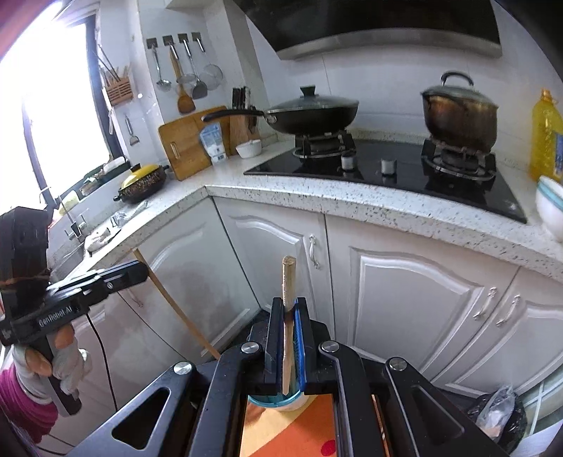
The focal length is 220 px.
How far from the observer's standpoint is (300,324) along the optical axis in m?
0.10

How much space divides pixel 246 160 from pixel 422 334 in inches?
34.25

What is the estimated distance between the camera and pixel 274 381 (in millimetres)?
67

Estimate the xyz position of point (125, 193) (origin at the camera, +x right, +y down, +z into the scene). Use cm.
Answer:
(-68.9, -24.5, 73.4)

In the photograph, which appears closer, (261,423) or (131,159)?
(261,423)

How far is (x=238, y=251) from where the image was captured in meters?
0.87

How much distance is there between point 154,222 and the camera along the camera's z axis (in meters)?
0.57

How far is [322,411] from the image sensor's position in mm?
315

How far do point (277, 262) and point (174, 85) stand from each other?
923 mm

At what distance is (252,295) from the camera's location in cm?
105.1

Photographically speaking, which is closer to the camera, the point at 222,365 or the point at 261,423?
the point at 222,365

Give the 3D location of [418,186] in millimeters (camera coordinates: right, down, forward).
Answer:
(268, -126, 359)

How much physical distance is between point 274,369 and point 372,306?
549mm

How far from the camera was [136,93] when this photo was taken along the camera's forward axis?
2.307 ft

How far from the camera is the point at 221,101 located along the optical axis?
898mm

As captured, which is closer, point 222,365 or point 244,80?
point 222,365

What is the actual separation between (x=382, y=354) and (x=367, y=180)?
607 millimetres

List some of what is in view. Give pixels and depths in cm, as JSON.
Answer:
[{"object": "hob", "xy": [387, 169], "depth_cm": 40.5}]
